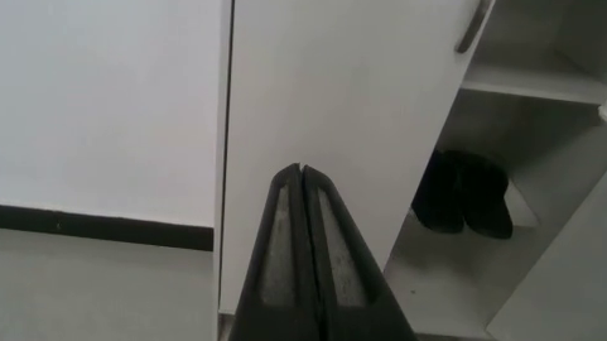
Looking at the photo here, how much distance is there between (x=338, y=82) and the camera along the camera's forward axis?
1.437 feet

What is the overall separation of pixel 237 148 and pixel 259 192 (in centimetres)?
6.8

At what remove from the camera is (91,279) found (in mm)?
821

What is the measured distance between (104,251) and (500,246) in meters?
0.804

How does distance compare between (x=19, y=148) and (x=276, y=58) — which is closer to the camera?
(x=276, y=58)

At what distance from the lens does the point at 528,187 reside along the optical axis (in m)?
0.703

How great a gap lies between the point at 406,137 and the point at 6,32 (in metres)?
0.660

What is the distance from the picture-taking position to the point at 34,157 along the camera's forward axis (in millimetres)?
788

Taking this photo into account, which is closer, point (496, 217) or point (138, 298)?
point (496, 217)

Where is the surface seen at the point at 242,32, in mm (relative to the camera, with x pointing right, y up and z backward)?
(-59, 131, -398)

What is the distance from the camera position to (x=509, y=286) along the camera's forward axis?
27.78 inches

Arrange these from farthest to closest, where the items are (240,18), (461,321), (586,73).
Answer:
(461,321), (586,73), (240,18)

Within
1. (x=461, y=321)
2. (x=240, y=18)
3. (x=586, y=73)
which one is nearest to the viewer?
(x=240, y=18)

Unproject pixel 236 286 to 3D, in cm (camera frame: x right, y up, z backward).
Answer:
(-10.3, -17.6, -61.5)

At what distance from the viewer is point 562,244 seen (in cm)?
59.0

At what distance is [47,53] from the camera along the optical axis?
676mm

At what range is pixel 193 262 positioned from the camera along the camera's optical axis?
2.974 feet

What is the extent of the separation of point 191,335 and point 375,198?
48.2 cm

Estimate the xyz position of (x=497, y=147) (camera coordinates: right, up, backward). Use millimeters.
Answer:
(358, 42, -804)

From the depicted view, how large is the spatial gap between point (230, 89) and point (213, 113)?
32.5cm

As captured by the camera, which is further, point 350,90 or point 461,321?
point 461,321

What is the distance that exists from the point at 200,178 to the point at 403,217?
17.36 inches

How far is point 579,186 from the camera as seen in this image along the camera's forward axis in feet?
1.946
